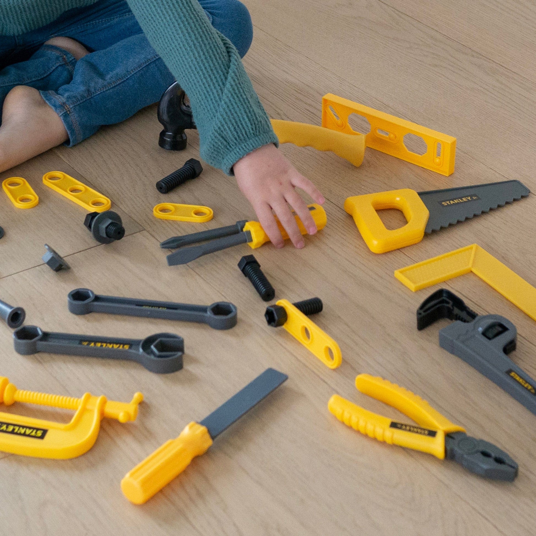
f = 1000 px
**Question:** I'd like the real length of the black toy bolt at 281,313, please.
A. 6 cm B. 3 cm
**Answer:** A.

**Question:** The black toy bolt at 281,313 is how far from the camera?
A. 97 cm B. 45 cm
**Answer:** A.

